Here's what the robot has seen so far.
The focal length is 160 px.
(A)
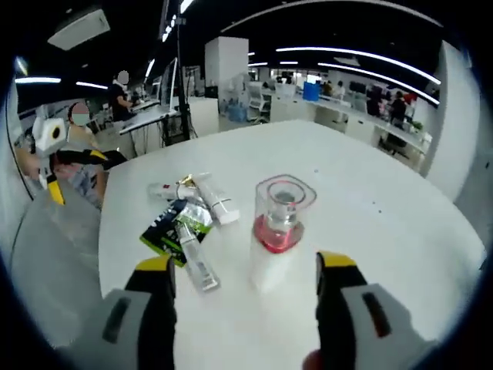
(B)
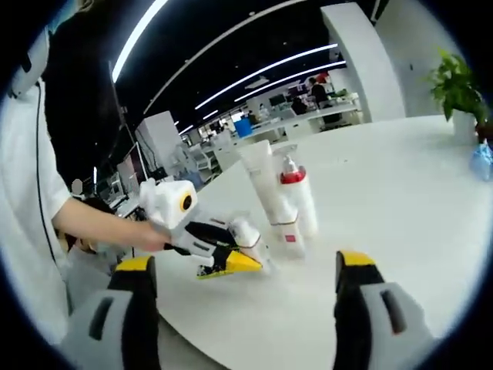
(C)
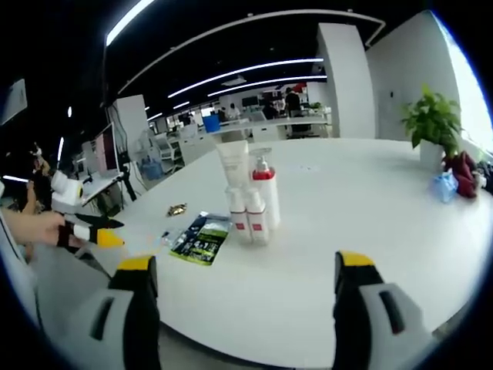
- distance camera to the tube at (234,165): 0.3 m.
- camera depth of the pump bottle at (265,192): 0.3 m.
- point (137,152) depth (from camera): 3.7 m.
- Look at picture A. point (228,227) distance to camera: 0.3 m.
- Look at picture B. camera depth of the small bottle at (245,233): 0.2 m.
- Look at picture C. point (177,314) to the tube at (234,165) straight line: 0.3 m.
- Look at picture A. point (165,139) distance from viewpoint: 1.7 m.
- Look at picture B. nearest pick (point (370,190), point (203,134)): Point (370,190).
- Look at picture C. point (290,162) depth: 0.7 m.
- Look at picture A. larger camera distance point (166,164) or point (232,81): Point (232,81).
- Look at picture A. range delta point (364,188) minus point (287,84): -2.1 m.
